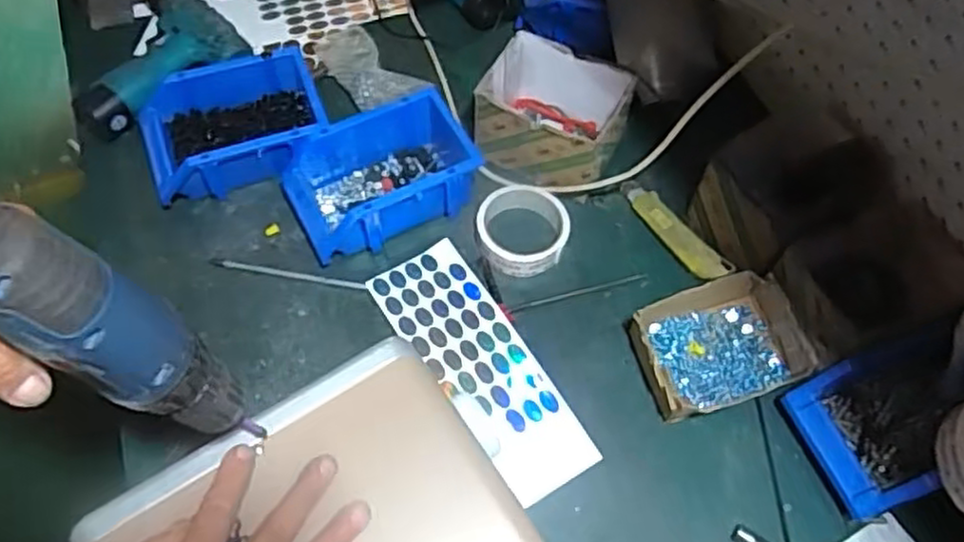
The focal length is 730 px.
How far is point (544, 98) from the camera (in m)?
0.72
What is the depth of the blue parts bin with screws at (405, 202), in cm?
75.2
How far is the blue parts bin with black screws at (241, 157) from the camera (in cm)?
77.2
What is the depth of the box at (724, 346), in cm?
66.7
